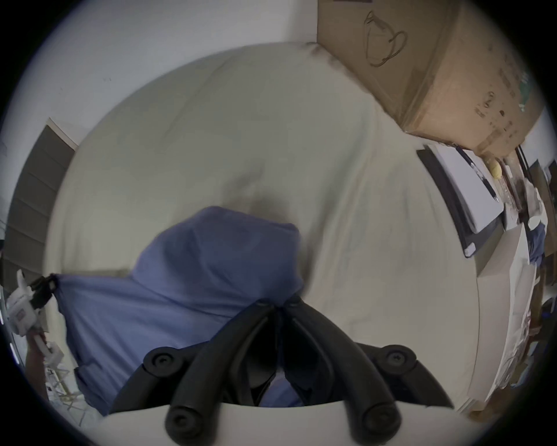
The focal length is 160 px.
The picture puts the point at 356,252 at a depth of 14.9 cm.
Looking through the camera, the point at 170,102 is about 26.6 cm away.
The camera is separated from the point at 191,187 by 17.9 cm.
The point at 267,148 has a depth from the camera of 18.6 cm.
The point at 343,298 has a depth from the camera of 13.8 cm.
